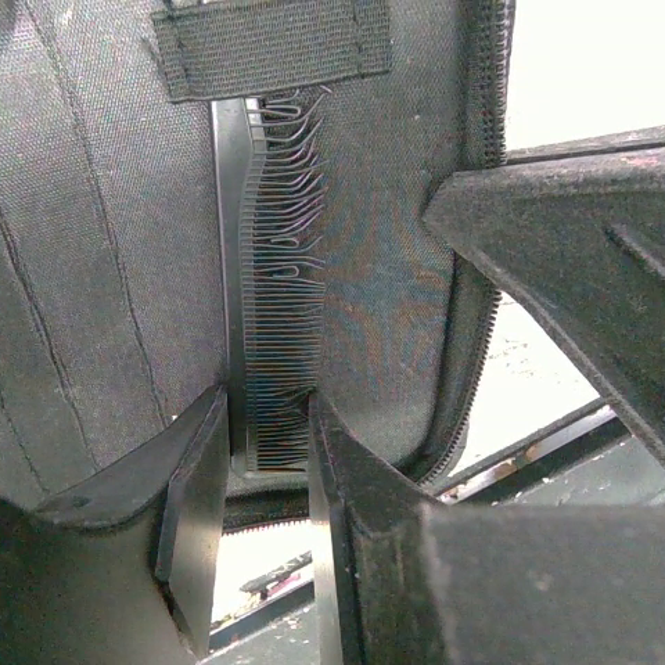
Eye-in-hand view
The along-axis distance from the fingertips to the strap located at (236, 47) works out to 0.027 meters.
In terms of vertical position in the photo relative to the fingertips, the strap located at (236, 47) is further up.
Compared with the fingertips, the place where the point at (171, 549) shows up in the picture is lower.
